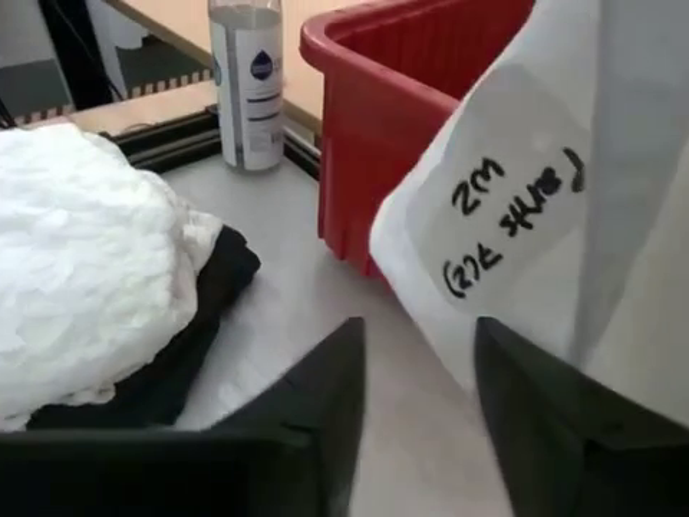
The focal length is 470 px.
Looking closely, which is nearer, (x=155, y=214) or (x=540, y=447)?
(x=540, y=447)

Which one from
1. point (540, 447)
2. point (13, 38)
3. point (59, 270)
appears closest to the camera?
point (540, 447)

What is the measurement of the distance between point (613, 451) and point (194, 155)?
595mm

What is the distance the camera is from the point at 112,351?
11.45 inches

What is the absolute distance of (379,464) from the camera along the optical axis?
1.134 feet

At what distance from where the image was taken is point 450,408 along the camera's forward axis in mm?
383

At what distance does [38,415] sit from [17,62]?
2.545m

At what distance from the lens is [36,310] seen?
0.908ft

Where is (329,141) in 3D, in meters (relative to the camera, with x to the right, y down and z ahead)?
(-0.011, -0.092, 0.369)

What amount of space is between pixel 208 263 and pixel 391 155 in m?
0.162

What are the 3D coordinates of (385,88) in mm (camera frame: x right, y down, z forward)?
(26, -107, 290)

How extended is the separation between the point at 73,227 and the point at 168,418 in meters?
0.148

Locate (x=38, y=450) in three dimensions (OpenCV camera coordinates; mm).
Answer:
(-23, 14, 35)

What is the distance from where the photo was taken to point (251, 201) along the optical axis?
1.783 ft

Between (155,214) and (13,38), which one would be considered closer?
(155,214)

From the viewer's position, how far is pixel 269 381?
0.386 m

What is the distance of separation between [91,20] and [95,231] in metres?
1.467

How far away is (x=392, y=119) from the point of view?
307 mm

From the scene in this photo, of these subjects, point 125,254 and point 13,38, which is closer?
point 125,254

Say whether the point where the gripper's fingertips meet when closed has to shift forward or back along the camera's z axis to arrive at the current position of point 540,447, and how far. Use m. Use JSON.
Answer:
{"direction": "back", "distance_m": 0.036}

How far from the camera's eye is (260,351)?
405 millimetres

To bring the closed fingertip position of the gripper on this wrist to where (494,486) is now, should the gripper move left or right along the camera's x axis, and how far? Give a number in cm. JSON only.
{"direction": "right", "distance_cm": 9.6}

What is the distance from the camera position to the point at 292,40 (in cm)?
78.0

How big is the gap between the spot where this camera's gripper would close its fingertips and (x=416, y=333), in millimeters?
335

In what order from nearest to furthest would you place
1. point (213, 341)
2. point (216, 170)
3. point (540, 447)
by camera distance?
point (540, 447) → point (213, 341) → point (216, 170)

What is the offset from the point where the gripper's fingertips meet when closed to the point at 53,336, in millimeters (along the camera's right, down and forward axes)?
(-184, 26, 168)

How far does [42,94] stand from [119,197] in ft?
7.250
